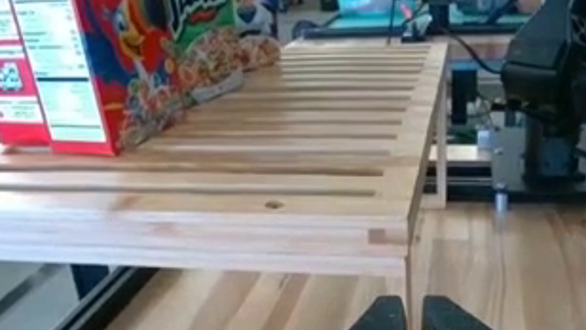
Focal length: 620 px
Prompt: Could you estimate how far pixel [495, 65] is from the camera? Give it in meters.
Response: 1.596

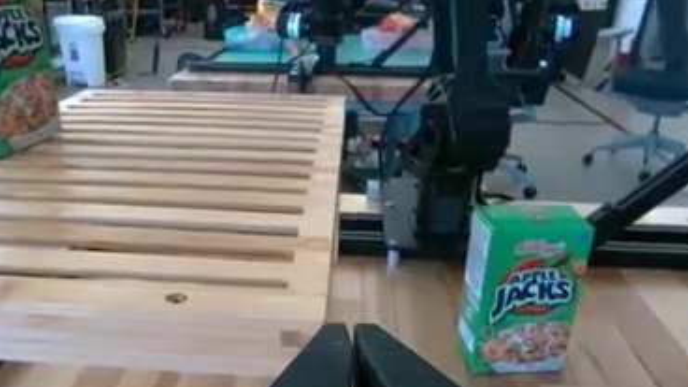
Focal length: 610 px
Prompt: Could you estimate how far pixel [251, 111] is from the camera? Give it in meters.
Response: 0.508

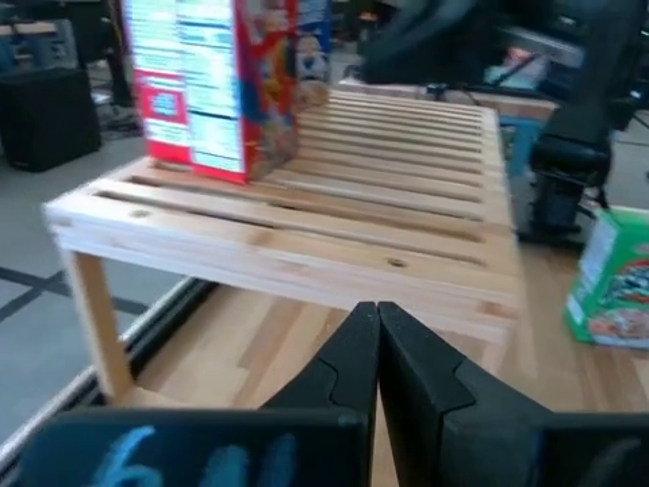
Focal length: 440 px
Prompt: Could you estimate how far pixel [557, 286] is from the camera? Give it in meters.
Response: 0.492

